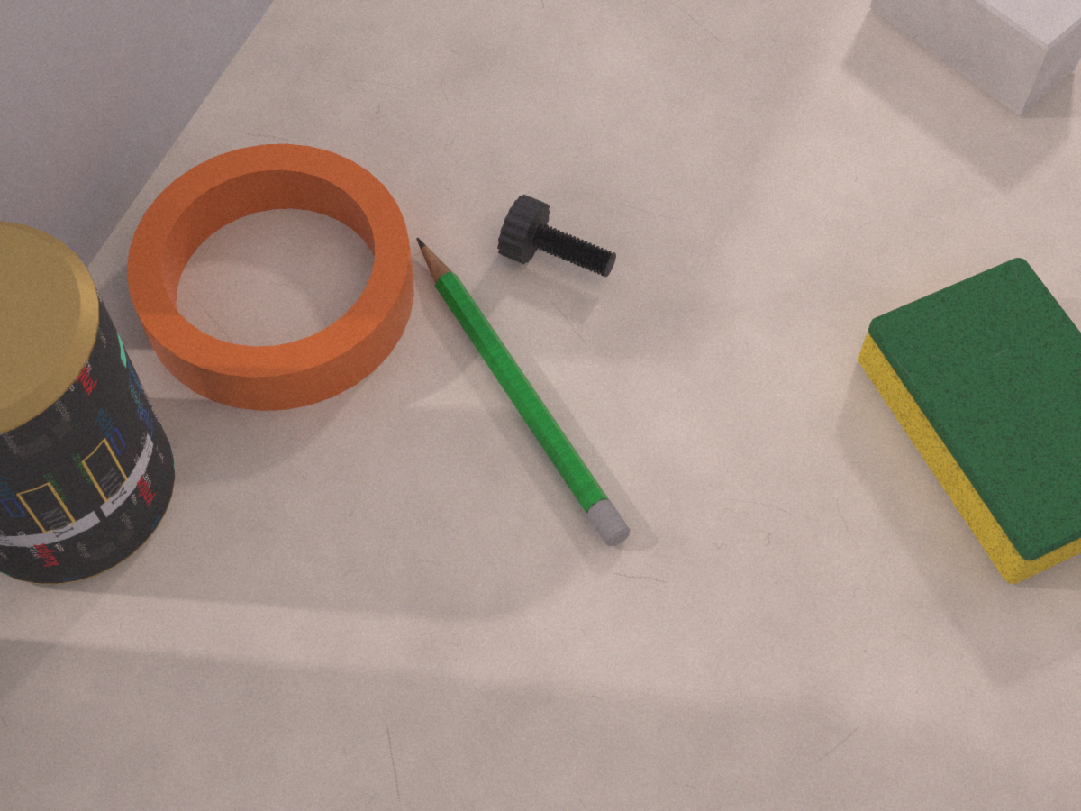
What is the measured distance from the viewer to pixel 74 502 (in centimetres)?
46.0

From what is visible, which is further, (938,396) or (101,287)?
(101,287)

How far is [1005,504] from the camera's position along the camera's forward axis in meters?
0.490

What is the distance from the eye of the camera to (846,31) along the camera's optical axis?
62.2 centimetres

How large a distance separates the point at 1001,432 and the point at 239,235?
286 millimetres

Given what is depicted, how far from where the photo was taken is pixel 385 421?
1.756 ft

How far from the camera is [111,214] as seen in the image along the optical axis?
0.569 meters

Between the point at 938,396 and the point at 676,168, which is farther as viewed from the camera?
the point at 676,168

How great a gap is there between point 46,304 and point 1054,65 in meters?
0.387

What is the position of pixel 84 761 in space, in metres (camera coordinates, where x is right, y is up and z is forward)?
(-0.144, -0.112, 0.477)

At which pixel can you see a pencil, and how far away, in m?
(527,402), 0.529 m

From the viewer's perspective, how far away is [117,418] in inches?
17.91

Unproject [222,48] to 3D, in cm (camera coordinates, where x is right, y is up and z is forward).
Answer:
(-12.7, 14.3, 60.5)

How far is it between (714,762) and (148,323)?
0.243 m

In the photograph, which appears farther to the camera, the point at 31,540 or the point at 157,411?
the point at 157,411

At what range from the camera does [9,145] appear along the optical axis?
0.493 m

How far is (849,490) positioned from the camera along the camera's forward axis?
1.711ft

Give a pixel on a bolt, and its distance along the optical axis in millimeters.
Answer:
(537, 234), 555 millimeters

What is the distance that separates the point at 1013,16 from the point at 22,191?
14.43 inches
